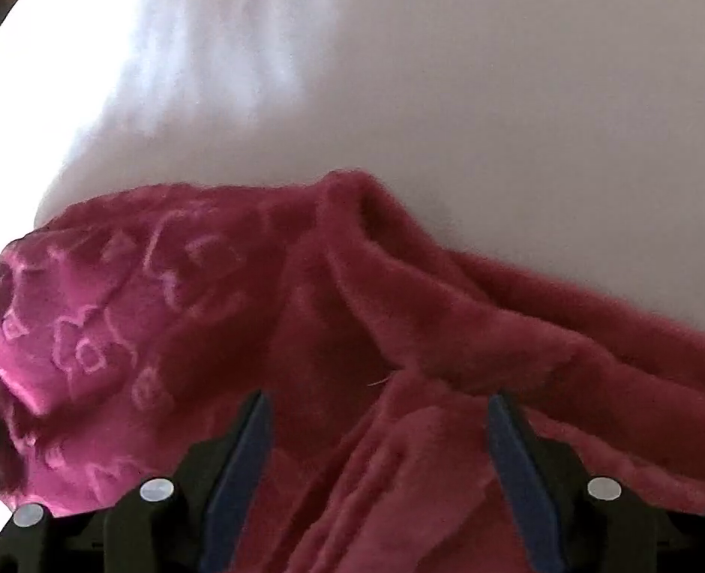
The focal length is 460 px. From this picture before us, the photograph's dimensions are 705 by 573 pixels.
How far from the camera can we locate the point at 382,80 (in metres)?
0.234

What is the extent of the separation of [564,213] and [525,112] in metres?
0.054

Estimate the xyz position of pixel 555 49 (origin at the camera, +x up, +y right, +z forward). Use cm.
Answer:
(12.2, 10.2, 20.0)

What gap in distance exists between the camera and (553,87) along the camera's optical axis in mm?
198

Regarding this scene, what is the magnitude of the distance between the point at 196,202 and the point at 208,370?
92mm

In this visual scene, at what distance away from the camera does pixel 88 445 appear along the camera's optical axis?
0.800 feet

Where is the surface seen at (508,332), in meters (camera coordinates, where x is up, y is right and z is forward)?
(-0.017, 0.057, 0.162)

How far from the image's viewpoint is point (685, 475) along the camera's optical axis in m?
0.138

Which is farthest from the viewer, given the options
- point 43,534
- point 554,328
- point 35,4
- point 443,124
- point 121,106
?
point 35,4

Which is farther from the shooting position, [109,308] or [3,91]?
[3,91]

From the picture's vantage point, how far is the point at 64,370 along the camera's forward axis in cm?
28.3

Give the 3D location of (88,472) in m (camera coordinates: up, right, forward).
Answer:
(-0.116, -0.167, 0.242)

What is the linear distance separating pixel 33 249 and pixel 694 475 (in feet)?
1.384

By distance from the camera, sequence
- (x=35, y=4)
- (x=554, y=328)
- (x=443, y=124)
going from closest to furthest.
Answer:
(x=554, y=328) → (x=443, y=124) → (x=35, y=4)

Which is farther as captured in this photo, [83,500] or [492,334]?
[83,500]

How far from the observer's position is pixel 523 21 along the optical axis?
20.8 cm

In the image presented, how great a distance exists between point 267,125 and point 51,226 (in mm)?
206

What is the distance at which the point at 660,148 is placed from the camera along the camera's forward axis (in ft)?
0.576

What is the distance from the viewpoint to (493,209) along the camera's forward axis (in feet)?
0.666

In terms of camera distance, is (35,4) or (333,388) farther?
(35,4)

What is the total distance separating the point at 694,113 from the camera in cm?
17.0

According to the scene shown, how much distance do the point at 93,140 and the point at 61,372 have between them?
20.1 centimetres
